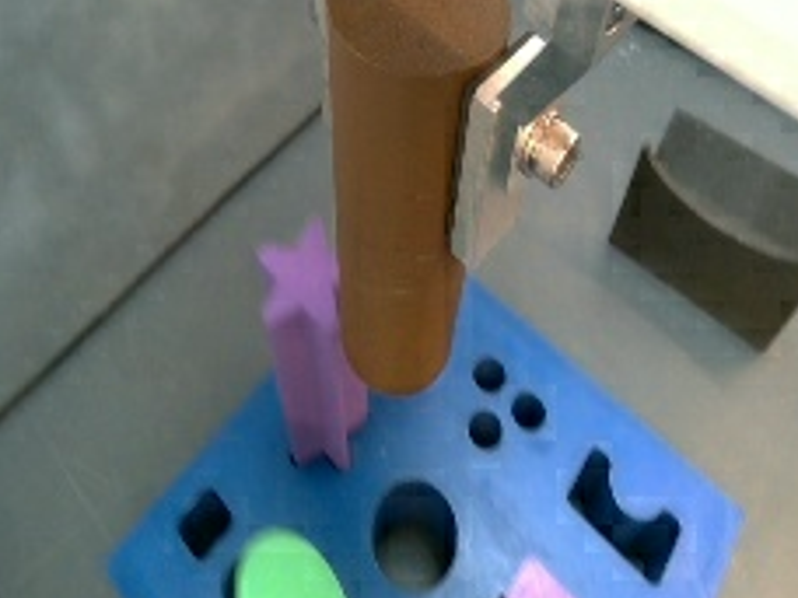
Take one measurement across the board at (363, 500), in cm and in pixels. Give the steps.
True size ~ 29.0 cm
Edge pixels: (162, 500), (729, 500)
Size in pixels = 729 - 162 = 567 px
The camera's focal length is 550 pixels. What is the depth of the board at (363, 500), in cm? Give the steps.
Depth = focal length * true size / size in pixels = 550 * 29.0 / 567 = 28.1 cm
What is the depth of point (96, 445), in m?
0.347
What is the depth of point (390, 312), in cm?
16.7
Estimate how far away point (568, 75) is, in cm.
10.6
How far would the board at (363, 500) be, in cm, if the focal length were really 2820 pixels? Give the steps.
Depth = focal length * true size / size in pixels = 2820 * 29.0 / 567 = 144.2 cm
